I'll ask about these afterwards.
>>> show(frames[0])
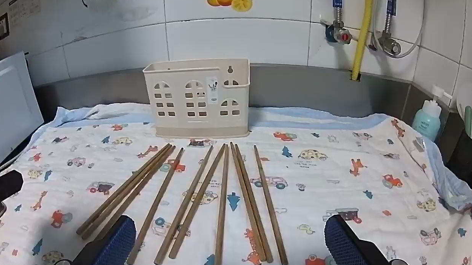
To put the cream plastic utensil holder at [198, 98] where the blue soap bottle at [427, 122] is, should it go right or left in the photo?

right

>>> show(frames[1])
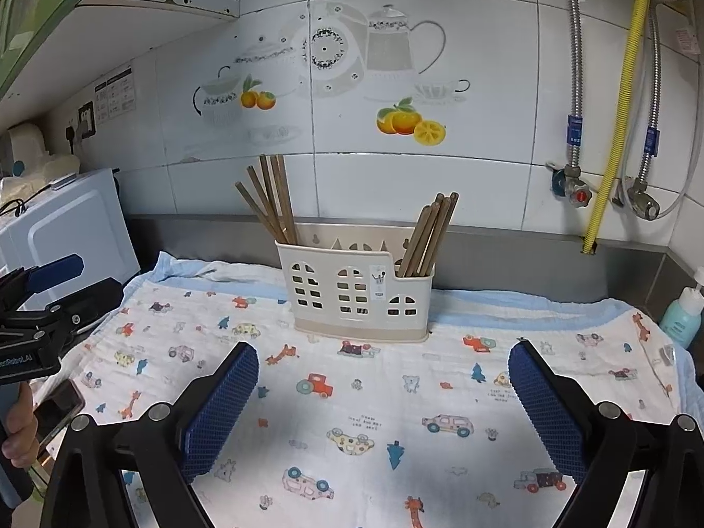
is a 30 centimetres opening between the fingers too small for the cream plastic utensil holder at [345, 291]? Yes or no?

no

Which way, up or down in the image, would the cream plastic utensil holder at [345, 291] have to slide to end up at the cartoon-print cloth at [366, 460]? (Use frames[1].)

down

